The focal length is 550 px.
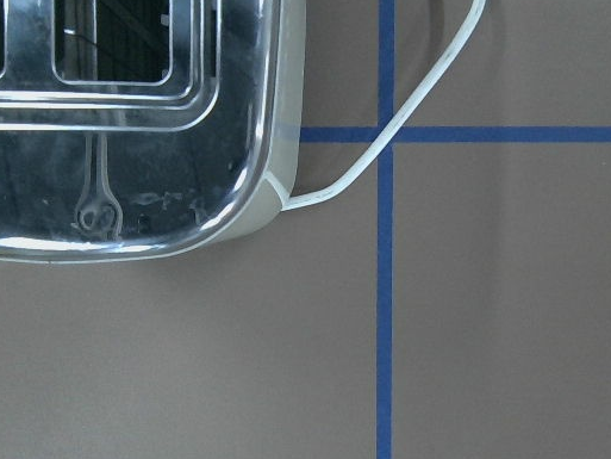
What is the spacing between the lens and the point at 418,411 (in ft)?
1.179

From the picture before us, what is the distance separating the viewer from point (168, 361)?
0.365 meters

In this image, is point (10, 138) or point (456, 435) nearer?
point (10, 138)

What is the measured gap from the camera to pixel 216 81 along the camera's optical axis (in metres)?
0.176

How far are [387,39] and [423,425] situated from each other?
0.250 metres

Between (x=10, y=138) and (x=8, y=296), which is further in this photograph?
(x=8, y=296)

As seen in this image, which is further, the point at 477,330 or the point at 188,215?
the point at 477,330

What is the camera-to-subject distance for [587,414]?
35.4 cm

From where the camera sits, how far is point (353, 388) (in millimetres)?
361

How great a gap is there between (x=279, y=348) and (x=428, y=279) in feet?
0.353

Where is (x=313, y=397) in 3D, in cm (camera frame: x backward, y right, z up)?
(-36.2, 0.6, -11.1)

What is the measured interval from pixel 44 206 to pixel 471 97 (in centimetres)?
26.4

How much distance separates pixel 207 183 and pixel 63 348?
247mm

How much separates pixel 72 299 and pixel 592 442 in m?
0.357

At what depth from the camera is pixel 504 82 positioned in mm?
348

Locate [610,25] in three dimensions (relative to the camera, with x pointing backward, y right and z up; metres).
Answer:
(-0.344, 0.191, 0.128)

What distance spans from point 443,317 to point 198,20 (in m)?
0.250

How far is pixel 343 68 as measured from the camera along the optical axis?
352mm

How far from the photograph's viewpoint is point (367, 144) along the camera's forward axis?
353mm

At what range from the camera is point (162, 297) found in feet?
1.193

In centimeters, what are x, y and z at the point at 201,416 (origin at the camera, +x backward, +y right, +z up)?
(-36.6, -6.9, -12.4)
